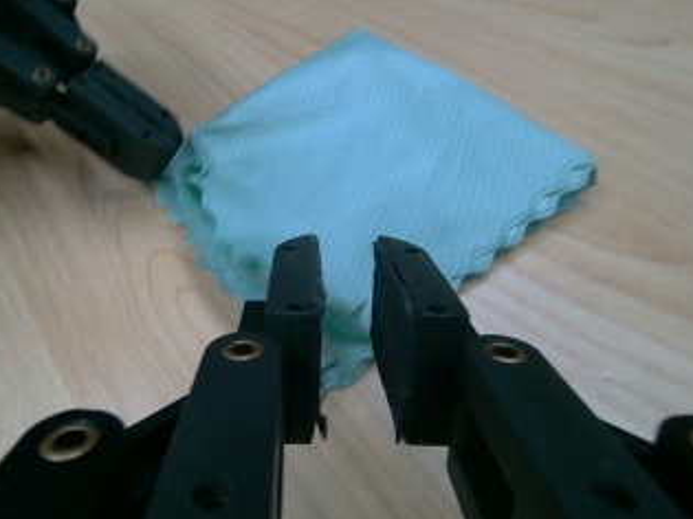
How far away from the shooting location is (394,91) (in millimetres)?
205

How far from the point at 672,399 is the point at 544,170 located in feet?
0.273

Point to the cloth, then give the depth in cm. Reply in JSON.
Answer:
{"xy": [392, 152], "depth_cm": 18.8}

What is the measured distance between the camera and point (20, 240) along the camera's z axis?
181mm

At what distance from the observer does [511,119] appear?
0.194m

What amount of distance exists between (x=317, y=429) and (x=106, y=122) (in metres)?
0.122

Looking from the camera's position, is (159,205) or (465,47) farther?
(465,47)

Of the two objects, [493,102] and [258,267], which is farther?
[493,102]

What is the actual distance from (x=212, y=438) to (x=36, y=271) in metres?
0.158

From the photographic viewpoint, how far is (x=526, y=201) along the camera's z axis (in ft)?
0.559

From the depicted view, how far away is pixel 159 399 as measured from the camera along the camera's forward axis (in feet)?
0.455

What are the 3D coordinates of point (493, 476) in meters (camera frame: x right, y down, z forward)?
(0.020, 0.029, 0.066)

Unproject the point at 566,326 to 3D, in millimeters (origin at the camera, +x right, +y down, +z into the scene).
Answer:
(63, 19, 143)

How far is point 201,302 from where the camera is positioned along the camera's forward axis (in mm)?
158

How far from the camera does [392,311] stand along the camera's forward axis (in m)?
0.086

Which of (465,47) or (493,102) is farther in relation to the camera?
(465,47)

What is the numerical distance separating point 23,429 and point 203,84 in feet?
0.559

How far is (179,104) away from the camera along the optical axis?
0.737 feet
